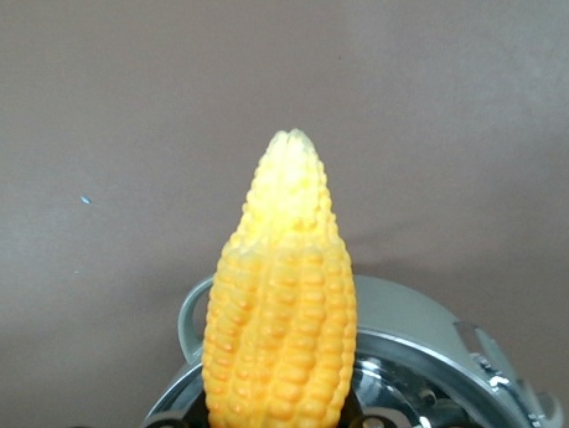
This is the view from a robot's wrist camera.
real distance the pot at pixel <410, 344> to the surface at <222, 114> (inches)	9.2
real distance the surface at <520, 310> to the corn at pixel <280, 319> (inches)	11.5
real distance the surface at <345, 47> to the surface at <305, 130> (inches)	2.7
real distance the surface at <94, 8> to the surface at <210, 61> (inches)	4.0
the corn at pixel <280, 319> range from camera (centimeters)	11.7
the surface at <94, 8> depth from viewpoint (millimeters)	379
